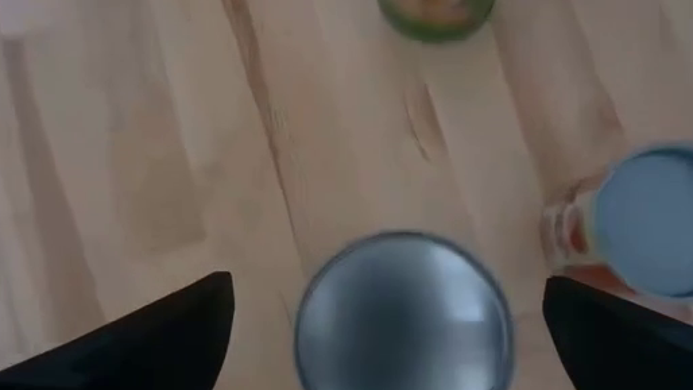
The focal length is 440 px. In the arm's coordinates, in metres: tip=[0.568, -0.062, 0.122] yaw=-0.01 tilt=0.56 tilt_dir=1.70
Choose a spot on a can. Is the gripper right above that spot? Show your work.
Can: at (649, 230)
Spot straight below the gripper: (401, 301)
Offset right in the picture ≈ 0.102 m
Offset up in the picture ≈ 0.029 m
Picture right, in the arm's axes = (cos(yaw), sin(yaw)) = (cos(-0.01), sin(-0.01)) = (1.000, -0.010)
Picture up, in the arm's axes = (-sin(yaw), cos(yaw)) = (0.010, 1.000)
Move = offset right · picture right + offset up · picture up = 0.102 · (1.000, -0.010) + 0.029 · (0.010, 1.000) = (0.102, 0.028) m
Goal = tip + move = (0.568, -0.062) + (0.102, 0.028) = (0.670, -0.034) m
Length of the move = √(0.102² + 0.028²) = 0.106 m
Lined up (within 0.02 m)? 0.106 ≥ 0.02, so no
